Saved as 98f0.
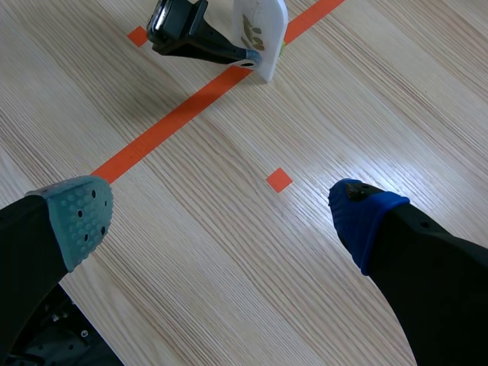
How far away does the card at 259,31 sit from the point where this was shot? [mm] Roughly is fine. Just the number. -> 270
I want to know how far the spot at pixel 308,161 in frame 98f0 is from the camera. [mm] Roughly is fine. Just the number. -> 306
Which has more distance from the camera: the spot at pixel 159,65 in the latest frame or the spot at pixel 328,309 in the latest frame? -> spot at pixel 159,65 in the latest frame
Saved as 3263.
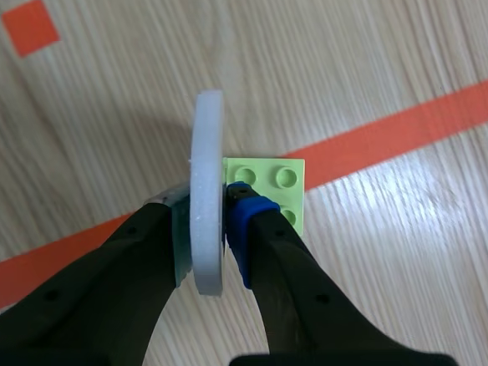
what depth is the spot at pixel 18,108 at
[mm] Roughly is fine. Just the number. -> 149
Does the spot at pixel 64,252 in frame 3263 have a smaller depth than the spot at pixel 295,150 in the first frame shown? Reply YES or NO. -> YES
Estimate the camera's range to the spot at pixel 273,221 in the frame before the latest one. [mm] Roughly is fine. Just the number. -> 288
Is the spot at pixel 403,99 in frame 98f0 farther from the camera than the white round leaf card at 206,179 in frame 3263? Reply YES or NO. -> YES
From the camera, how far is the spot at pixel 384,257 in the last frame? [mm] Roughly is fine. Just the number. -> 164
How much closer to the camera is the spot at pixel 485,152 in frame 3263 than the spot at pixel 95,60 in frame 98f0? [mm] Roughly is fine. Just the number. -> 148
